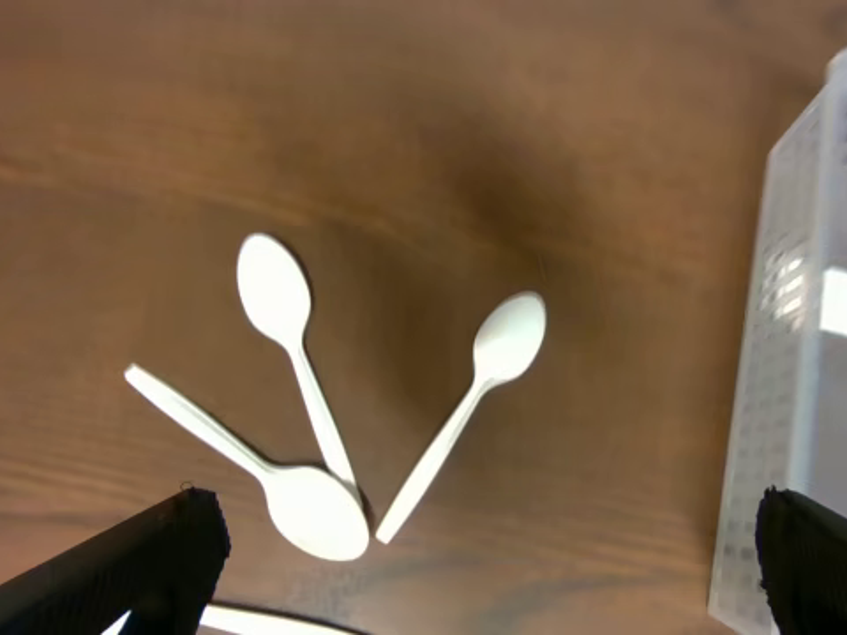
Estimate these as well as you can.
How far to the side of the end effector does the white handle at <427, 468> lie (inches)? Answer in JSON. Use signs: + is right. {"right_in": -1.3}
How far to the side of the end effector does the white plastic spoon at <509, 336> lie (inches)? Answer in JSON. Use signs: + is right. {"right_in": 0.6}
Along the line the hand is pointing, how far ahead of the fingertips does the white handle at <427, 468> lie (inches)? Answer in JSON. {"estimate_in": 7.3}
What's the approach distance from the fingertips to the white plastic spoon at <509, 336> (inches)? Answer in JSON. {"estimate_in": 9.4}
